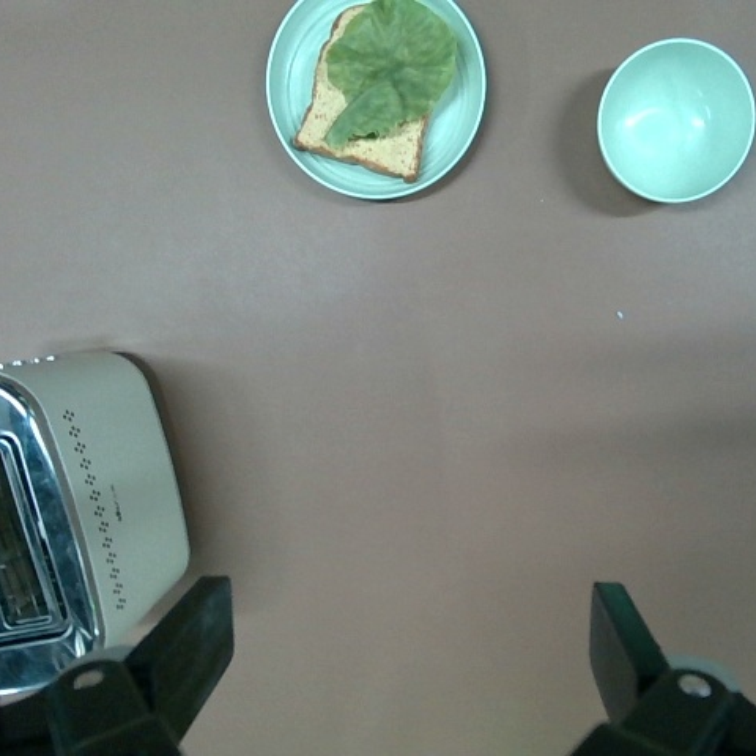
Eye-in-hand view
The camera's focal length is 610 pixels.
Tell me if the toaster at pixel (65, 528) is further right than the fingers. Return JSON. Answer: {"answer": false}
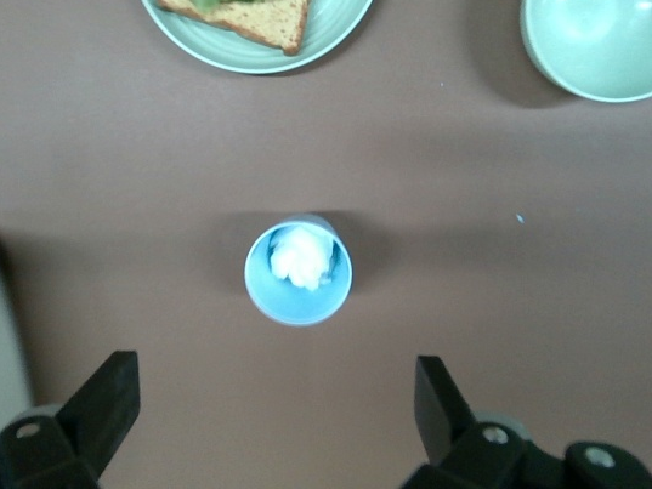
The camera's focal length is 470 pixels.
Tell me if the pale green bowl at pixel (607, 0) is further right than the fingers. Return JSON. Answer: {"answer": true}
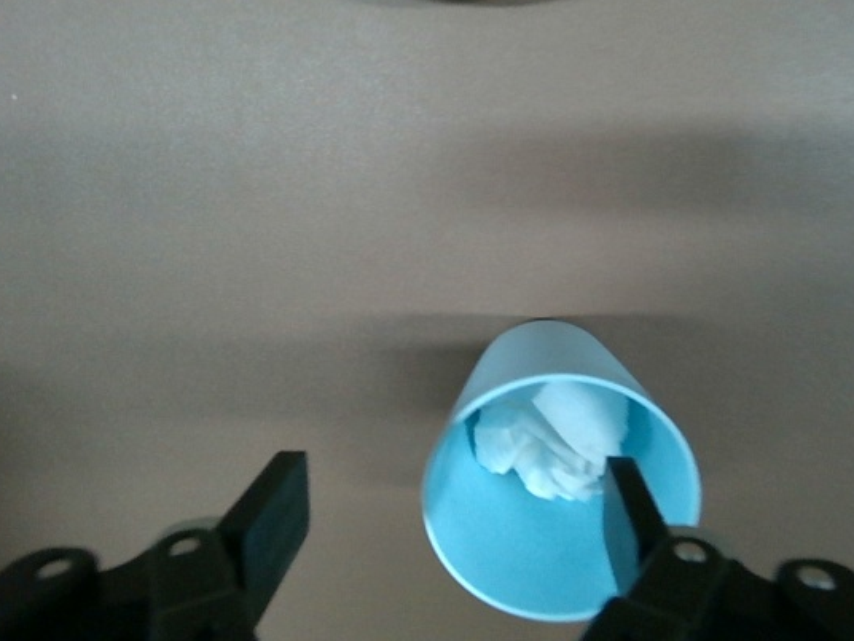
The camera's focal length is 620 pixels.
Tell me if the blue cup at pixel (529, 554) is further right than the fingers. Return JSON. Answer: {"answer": true}
